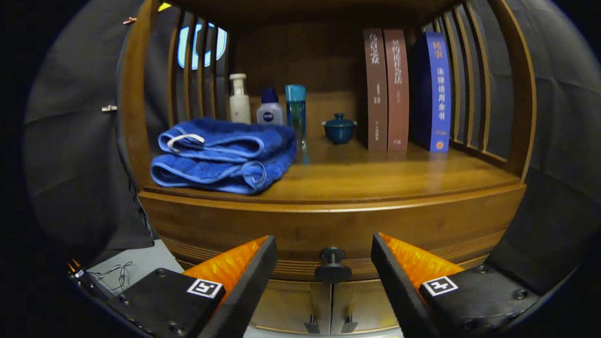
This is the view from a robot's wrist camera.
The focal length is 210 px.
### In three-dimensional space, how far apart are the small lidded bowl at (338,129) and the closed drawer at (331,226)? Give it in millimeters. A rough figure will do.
~251 mm

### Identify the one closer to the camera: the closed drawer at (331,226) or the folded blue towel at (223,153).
the closed drawer

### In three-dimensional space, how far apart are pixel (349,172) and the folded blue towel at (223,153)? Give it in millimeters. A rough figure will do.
~159 mm

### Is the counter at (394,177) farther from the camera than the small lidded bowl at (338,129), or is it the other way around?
the small lidded bowl

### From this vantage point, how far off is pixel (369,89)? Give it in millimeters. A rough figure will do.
~323 mm

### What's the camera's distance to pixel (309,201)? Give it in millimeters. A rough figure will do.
~200 mm

